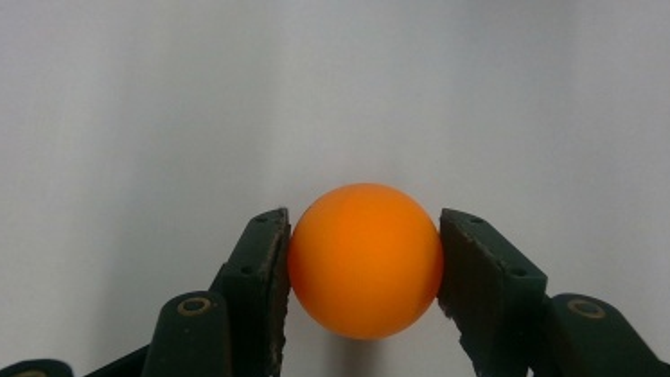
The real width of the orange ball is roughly 3.3 centimetres.
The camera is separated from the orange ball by 7.6 centimetres.
